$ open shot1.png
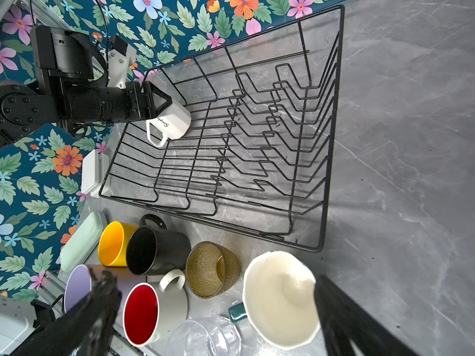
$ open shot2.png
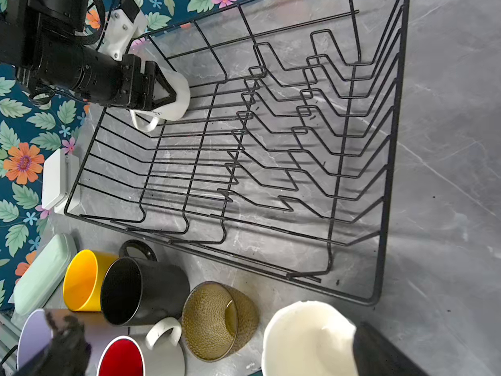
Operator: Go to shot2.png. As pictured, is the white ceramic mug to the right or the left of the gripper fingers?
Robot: Left
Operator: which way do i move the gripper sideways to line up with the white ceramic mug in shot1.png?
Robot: Left
